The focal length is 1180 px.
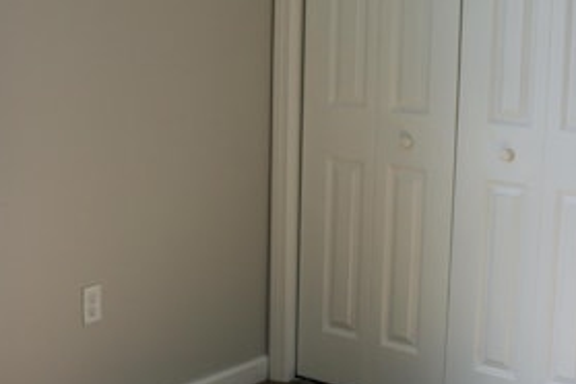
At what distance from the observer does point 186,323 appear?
3.85 meters

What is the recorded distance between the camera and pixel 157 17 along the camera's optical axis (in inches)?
140

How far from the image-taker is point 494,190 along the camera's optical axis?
3655mm

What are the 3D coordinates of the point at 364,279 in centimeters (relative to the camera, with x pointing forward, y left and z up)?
(400, -26, -29)

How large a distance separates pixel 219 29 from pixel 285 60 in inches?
12.1

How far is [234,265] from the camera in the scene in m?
4.02

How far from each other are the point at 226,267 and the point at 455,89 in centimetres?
97

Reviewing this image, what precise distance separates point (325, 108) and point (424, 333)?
815 millimetres

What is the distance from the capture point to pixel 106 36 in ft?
11.2

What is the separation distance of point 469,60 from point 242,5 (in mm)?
779

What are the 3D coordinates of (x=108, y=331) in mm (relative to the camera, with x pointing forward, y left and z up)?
(3565, 535, -413)

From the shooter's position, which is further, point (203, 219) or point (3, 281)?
point (203, 219)

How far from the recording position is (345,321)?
13.3 ft

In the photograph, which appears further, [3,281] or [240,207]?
[240,207]

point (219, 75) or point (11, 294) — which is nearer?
point (11, 294)

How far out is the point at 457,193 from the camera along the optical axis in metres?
3.74

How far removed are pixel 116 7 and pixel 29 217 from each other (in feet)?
2.17

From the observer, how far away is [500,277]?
3.68 m

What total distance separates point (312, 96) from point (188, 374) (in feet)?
3.32

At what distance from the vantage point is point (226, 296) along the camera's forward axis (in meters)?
4.00

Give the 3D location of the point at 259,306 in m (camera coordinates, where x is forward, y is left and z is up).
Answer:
(4.15, 0.10, -0.40)
